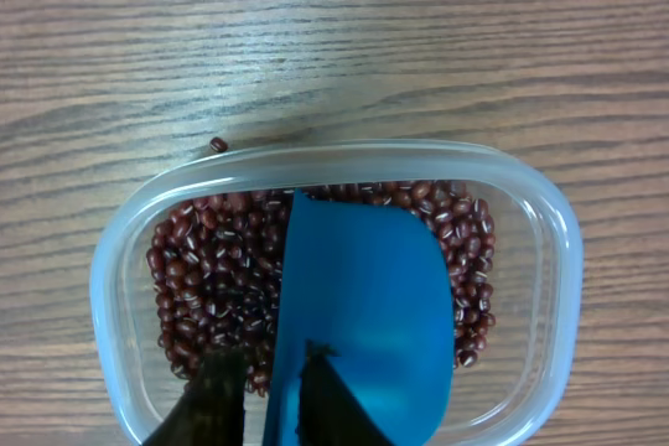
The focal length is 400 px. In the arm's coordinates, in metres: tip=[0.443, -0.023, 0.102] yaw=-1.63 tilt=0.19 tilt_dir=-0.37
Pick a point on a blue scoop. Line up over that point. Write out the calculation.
Blue scoop: at (363, 273)
Spot straight below the gripper: (270, 273)
Gap right in the image ~ 0.026 m
Gap up in the image ~ 0.015 m
Image right, in the arm's axes = (cos(yaw), sin(yaw)) = (cos(-1.63), sin(-1.63)) = (-0.059, -0.998)
Image up, in the arm's axes = (-sin(yaw), cos(yaw)) = (0.998, -0.059)
Move = gap right * image right + gap up * image up = 0.026 * (-0.059, -0.998) + 0.015 * (0.998, -0.059) = (0.013, -0.027) m
New position = tip + move = (0.443, -0.023) + (0.013, -0.027) = (0.456, -0.050) m
Length of the move = sqrt(0.013**2 + (-0.027)**2) = 0.030 m
Lined up already (within 0.02 m)? 0.030 >= 0.02, so no
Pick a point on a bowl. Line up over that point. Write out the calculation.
Bowl: at (327, 165)
Spot straight below the gripper: (270, 273)
Gap right in the image ~ 0.016 m
Gap up in the image ~ 0.044 m
Image right, in the arm's axes = (cos(yaw), sin(yaw)) = (cos(-1.63), sin(-1.63)) = (-0.059, -0.998)
Image up, in the arm's axes = (-sin(yaw), cos(yaw)) = (0.998, -0.059)
Move = gap right * image right + gap up * image up = 0.016 * (-0.059, -0.998) + 0.044 * (0.998, -0.059) = (0.043, -0.019) m
New position = tip + move = (0.443, -0.023) + (0.043, -0.019) = (0.486, -0.042) m
Length of the move = sqrt(0.043**2 + (-0.019)**2) = 0.047 m
Lined up already (within 0.02 m)? 0.047 >= 0.02, so no
